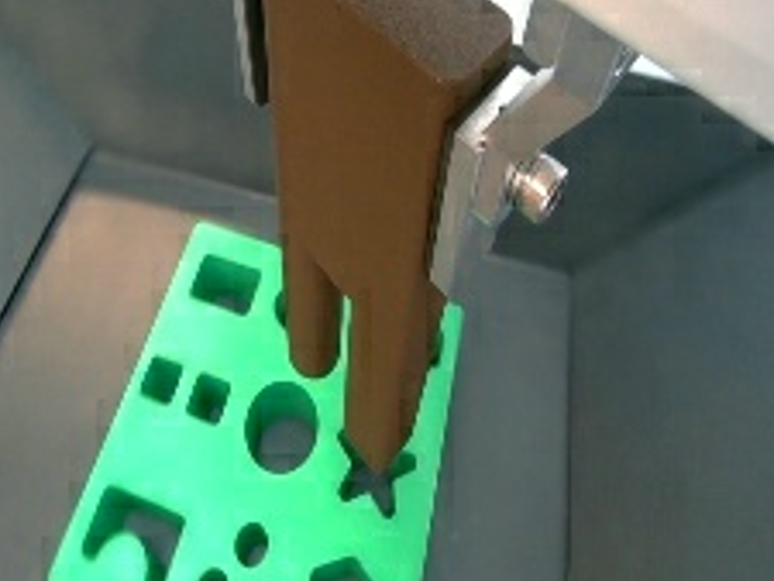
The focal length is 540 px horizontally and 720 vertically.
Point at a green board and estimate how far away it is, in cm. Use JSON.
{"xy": [225, 520], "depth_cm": 35.6}
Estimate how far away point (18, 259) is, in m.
0.497
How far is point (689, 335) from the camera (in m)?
0.379
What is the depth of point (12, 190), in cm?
50.3
